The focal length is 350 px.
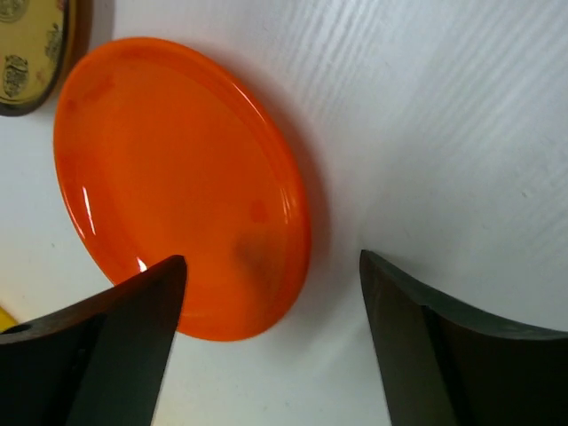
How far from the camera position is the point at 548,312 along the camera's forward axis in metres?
0.125

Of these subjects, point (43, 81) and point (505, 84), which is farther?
point (43, 81)

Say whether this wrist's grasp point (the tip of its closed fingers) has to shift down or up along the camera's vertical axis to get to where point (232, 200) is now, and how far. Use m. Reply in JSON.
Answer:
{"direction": "up", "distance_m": 0.026}

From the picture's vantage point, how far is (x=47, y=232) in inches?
9.96

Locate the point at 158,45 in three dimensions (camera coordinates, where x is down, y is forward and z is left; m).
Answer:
(-0.066, 0.134, 0.049)

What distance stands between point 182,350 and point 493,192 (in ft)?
0.679

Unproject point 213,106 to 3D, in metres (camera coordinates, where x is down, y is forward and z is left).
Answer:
(-0.045, 0.143, 0.030)

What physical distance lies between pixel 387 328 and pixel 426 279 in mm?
40

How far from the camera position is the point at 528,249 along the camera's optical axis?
120mm

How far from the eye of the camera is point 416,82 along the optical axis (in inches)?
4.57

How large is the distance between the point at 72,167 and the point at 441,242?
189 millimetres

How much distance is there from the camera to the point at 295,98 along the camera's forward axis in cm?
13.6

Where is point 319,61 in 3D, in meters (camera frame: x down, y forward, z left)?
(-0.056, 0.127, -0.012)

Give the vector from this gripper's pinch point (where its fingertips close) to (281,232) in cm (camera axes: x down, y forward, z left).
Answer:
(-1.2, 0.2, -0.4)

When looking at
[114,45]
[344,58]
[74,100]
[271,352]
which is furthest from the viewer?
[271,352]

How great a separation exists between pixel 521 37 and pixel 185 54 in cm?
11.1

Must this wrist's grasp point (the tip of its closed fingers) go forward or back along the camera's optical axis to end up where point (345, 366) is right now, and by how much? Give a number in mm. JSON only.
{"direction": "forward", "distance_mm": 28}

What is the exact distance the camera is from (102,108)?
16.7 centimetres

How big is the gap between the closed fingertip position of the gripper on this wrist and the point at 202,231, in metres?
0.047

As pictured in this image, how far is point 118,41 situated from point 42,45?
0.065 metres

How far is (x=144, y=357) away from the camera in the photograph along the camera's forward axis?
103 millimetres

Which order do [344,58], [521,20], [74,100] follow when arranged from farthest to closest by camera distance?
[74,100]
[344,58]
[521,20]

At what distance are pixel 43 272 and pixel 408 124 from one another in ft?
0.969

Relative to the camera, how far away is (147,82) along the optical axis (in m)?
0.152

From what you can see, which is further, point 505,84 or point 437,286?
point 437,286

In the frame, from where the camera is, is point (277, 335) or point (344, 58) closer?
point (344, 58)

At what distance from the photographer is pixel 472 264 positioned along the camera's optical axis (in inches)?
5.14
